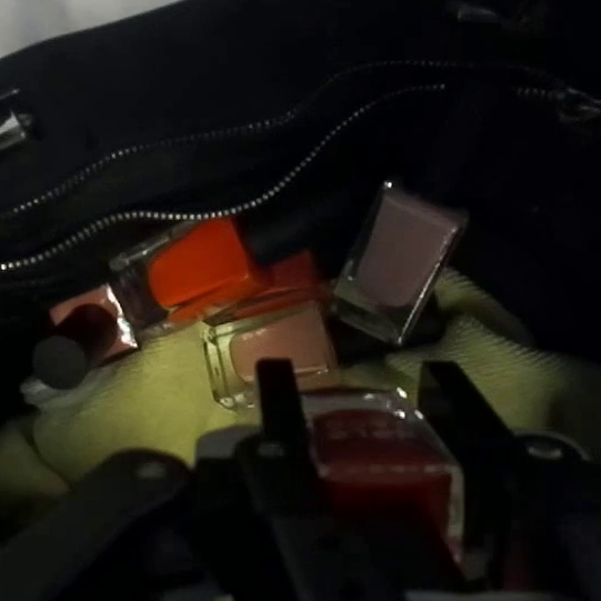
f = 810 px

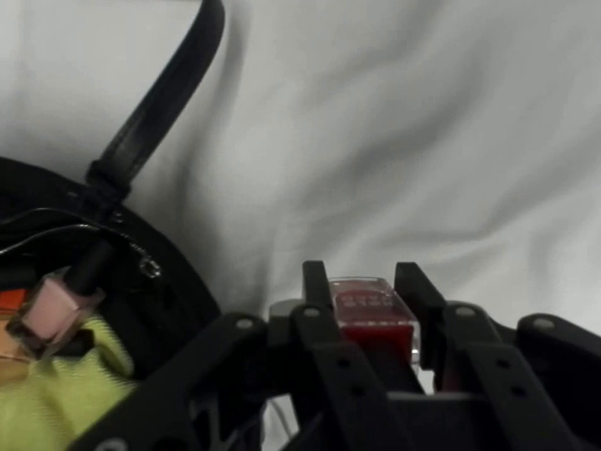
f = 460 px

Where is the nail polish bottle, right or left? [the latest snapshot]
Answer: left
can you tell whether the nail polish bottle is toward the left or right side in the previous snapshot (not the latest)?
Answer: right
